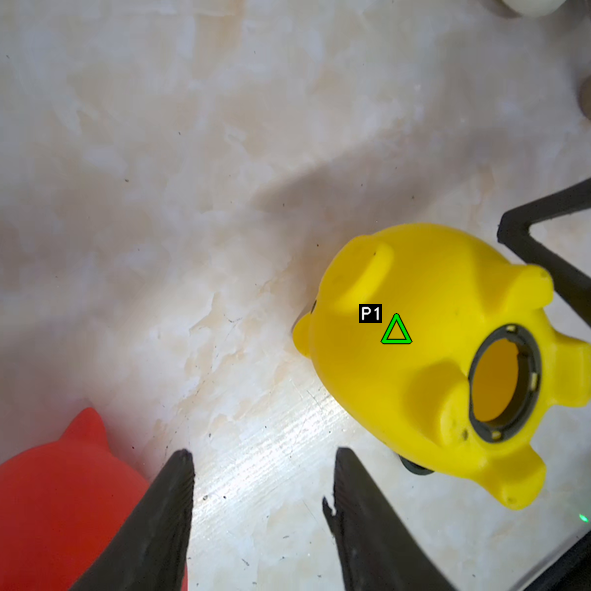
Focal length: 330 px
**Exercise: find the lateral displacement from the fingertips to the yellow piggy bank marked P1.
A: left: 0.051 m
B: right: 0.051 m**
B

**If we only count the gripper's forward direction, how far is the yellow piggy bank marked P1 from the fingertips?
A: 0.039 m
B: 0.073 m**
A

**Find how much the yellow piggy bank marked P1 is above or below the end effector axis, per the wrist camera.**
Up: 0.019 m

